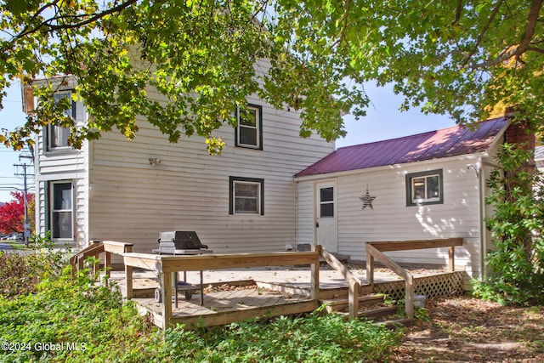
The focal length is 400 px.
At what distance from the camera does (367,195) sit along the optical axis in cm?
1162

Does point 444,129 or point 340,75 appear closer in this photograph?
point 340,75

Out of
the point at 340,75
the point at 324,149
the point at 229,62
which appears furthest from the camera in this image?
the point at 324,149

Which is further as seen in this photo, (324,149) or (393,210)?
(324,149)

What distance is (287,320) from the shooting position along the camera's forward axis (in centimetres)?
546

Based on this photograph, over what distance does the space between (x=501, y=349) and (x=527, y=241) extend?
13.1 ft

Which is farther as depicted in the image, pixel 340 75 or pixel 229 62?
pixel 340 75

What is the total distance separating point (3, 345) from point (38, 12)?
13.9 feet

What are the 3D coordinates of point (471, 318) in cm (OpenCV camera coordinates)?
(366, 251, 732)

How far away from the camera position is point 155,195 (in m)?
11.1

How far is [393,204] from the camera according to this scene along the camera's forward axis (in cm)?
1104

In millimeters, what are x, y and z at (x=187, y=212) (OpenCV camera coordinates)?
(-2479, 922, 11672)

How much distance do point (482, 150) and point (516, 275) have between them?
2.83 meters

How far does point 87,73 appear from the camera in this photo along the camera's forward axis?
6.38 metres

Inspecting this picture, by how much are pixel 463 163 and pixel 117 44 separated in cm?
802

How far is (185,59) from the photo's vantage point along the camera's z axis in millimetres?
6980

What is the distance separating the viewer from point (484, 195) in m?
9.11

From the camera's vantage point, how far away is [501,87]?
10.1 meters

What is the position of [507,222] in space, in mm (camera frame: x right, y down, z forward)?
(4984, 865, 8445)

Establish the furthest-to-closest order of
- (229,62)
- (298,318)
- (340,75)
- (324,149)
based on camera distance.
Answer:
(324,149) > (340,75) > (229,62) > (298,318)

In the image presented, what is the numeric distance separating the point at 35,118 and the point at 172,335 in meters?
4.40

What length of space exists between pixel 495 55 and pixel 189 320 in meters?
9.51

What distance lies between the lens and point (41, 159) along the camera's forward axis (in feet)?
35.4
